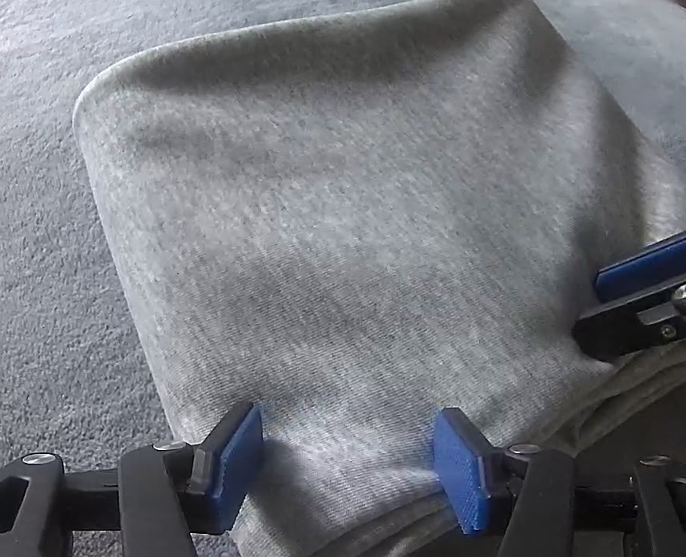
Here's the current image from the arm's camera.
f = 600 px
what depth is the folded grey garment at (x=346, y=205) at 175 millimetres
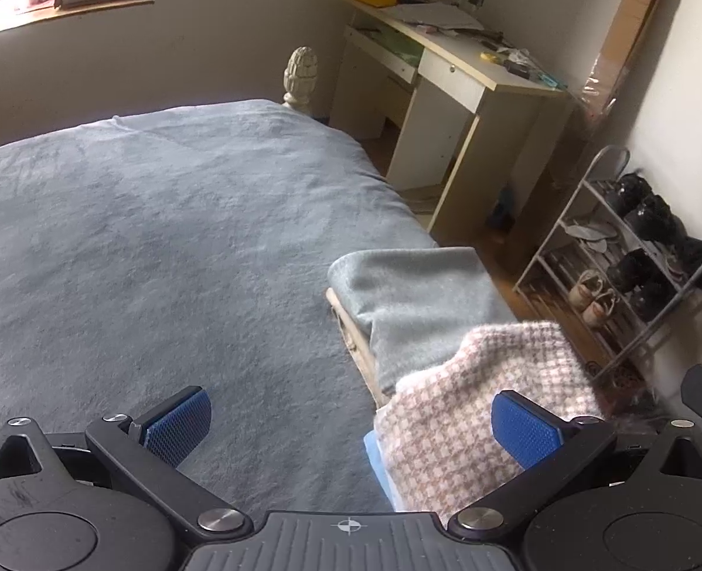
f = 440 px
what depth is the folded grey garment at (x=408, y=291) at 556 millimetres
